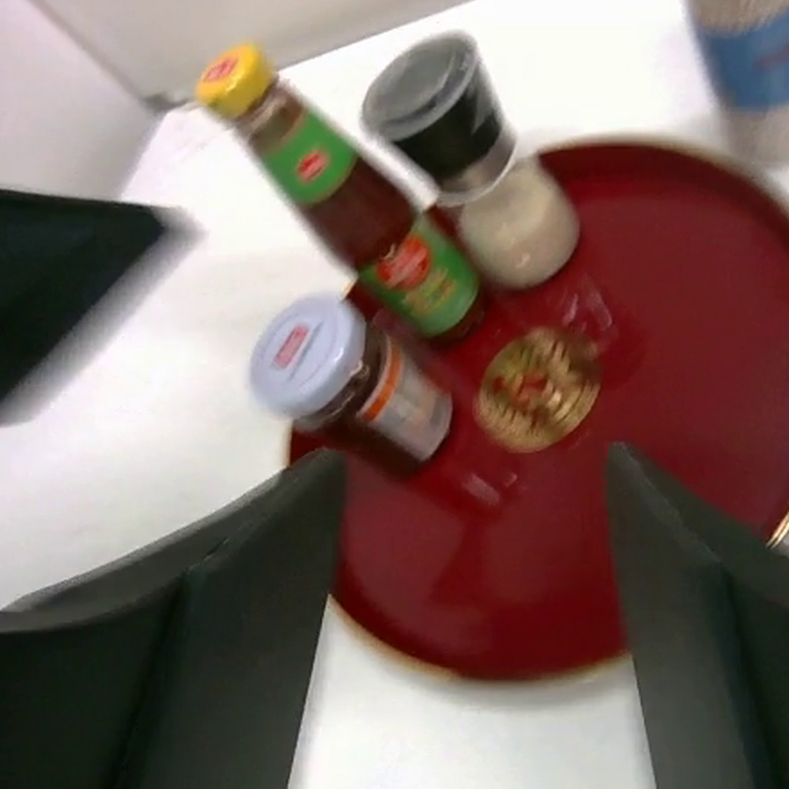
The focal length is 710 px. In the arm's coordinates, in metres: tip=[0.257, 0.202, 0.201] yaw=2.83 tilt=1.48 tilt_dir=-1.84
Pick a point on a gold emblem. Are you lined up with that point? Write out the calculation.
Gold emblem: pixel (537, 389)
Where the gripper would land if lowered vertically: (695, 642)
Offset right in the picture ~ -0.059 m
Offset up in the picture ~ 0.133 m
Picture right, in the arm's axes = (cos(yaw), sin(yaw)) = (cos(2.83), sin(2.83)) = (-0.952, 0.307)
Picture up, in the arm's axes = (-sin(yaw), cos(yaw)) = (-0.307, -0.952)
Move = offset right * picture right + offset up * picture up = -0.059 * (-0.952, 0.307) + 0.133 * (-0.307, -0.952) = (0.015, -0.145) m
New position = tip + move = (0.257, 0.202) + (0.015, -0.145) = (0.272, 0.057) m
Distance to move = sqrt(0.015**2 + (-0.145)**2) = 0.146 m
Lined up (within 0.02 m)? 0.146 >= 0.02, so no
